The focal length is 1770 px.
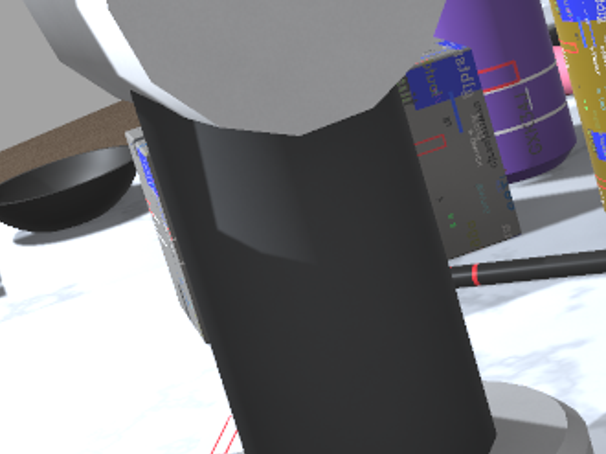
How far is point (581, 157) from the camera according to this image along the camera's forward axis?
0.773 meters

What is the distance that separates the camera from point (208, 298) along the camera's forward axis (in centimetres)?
39.4

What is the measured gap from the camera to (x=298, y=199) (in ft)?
1.229

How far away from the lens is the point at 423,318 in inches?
15.38

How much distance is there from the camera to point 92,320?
0.746 metres

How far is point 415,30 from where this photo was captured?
36.4 cm

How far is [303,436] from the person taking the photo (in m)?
0.391

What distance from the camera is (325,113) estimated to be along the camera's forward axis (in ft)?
1.180

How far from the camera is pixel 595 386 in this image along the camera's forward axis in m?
0.522
